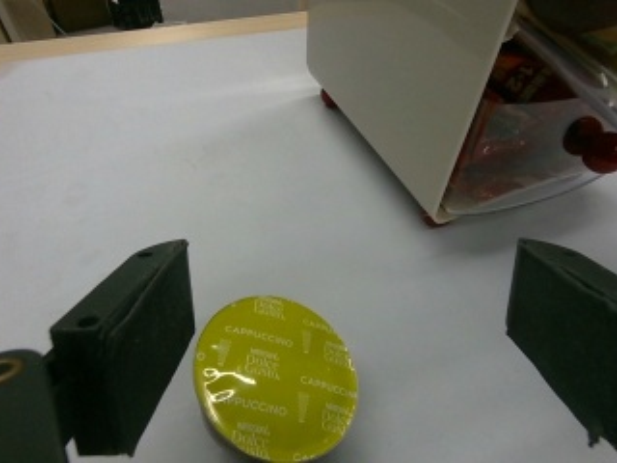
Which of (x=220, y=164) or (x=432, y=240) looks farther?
(x=220, y=164)

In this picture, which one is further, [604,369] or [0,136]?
[0,136]

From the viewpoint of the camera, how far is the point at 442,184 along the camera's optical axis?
18.0 cm

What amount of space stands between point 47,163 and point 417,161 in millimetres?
209

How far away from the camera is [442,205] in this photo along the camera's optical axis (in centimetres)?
19.0

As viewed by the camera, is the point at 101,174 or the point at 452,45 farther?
the point at 101,174

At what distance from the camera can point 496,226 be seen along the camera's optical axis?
21.9 cm

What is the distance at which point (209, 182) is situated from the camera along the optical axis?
0.235 meters

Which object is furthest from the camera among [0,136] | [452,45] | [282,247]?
[0,136]

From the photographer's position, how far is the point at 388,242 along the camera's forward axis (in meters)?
0.210

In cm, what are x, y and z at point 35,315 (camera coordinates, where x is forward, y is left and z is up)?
(17.6, 11.4, -3.5)

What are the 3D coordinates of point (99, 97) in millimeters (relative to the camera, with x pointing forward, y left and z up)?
(294, 147, 94)

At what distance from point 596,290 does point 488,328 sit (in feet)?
0.372

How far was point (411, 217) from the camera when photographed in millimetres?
222

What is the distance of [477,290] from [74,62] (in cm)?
33.5

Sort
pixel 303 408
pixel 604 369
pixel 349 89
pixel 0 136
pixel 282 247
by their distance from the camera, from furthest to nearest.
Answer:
pixel 0 136
pixel 349 89
pixel 282 247
pixel 303 408
pixel 604 369

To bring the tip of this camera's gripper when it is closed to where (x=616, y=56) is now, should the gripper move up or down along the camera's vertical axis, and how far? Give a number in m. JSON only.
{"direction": "up", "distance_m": 0.056}

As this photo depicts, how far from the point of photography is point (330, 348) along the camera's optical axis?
0.460 ft

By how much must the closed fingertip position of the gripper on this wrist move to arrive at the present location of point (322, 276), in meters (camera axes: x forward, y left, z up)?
(0.081, 0.006, -0.015)

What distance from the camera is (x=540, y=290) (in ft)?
0.280

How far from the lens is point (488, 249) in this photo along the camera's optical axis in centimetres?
20.8

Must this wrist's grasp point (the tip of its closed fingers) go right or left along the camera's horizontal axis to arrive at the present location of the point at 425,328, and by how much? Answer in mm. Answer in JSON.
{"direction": "right", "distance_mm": 37}

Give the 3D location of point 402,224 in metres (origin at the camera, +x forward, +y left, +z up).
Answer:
(0.218, -0.049, 0.004)

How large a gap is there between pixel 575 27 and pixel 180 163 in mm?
200

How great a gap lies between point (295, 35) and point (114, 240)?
261 mm

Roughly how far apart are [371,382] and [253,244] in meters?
0.086

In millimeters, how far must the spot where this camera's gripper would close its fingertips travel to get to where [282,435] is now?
54
